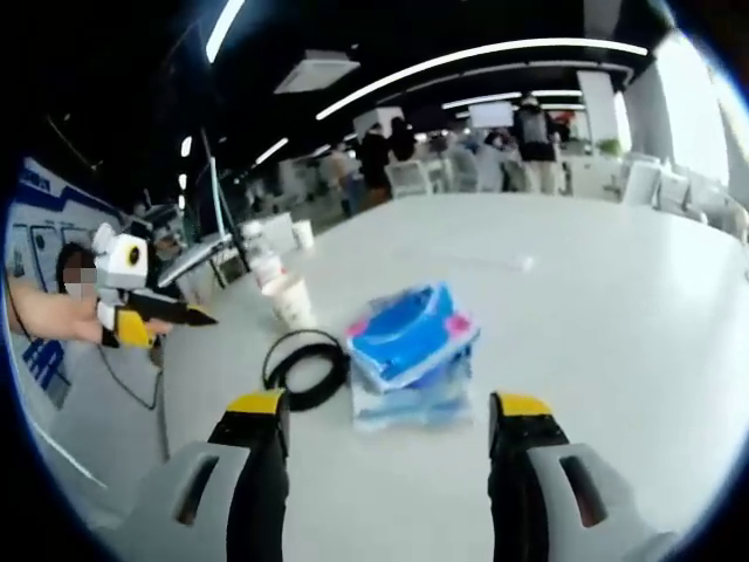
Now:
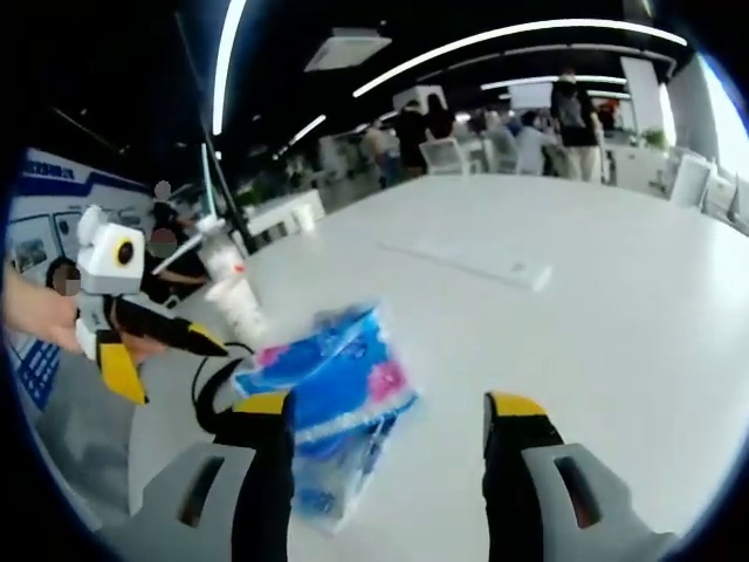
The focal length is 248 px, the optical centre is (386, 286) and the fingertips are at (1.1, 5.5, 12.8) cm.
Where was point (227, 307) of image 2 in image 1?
[285, 301]
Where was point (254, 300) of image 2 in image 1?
[308, 296]
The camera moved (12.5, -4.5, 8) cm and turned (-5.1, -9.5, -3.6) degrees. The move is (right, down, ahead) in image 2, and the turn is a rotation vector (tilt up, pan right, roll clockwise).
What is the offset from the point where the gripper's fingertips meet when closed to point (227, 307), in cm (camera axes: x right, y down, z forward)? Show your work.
Same point in image 1: (285, 301)
Lens distortion: too large to triangulate
Depth by eye ≈ 26.8 cm
Right of the camera ≈ -20.2 cm
Down from the camera ≈ 2.6 cm
Offset = (right, down, depth) - fingertips = (-20.2, 2.6, 26.8) - (1.1, 5.5, 12.8) = (-21.3, -2.9, 14.0) cm
Between the fingers? no
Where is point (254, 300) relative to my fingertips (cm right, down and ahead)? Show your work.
Same point in image 1: (308, 296)
Lens distortion: too large to triangulate
Depth by eye ≈ 30.9 cm
Right of the camera ≈ -18.3 cm
Down from the camera ≈ 1.9 cm
Offset = (right, down, depth) - fingertips = (-18.3, 1.9, 30.9) - (1.1, 5.5, 12.8) = (-19.4, -3.6, 18.1) cm
Between the fingers? no
